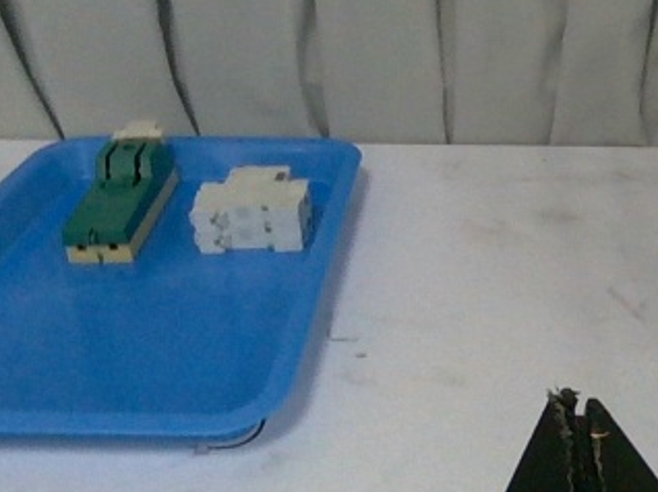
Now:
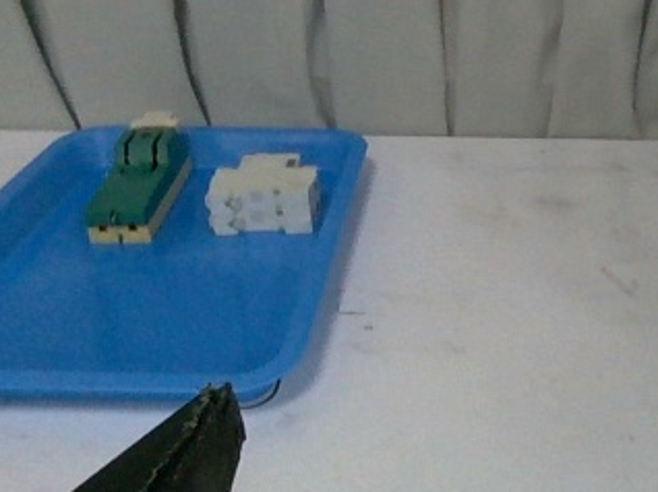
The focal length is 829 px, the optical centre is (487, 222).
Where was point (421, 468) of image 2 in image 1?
out of view
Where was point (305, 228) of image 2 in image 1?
[295, 246]
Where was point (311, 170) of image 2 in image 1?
[301, 184]
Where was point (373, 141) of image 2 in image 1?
[368, 150]
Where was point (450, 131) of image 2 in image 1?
[448, 139]
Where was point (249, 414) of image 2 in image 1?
[232, 455]
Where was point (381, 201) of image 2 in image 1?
[376, 215]
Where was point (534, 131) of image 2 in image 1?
[536, 138]
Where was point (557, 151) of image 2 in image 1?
[560, 160]
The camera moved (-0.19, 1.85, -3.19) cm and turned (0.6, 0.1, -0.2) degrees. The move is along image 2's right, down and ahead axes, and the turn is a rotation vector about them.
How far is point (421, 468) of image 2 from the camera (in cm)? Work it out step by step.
Match in image 1: out of view, so can't triangulate
Depth ≈ 43.3 cm
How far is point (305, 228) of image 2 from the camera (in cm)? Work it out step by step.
Match in image 1: (295, 246)
Lens distortion: small
With the camera's turn undone = (295, 246) rotated by (-0.6, -0.1, 0.2) degrees = (293, 254)
Parallax in y = 254 - 228 = 26 px
Pixels from centre = 254 - 222 = 32 px
Depth = (focal length × move down - pixels from centre × move ahead) / parallax = (829 × 1.85 - 32 × (-3.19)) / 26 = (1533.65 - (-102.08)) / 26 = 1635.73 / 26 = 62.9 cm
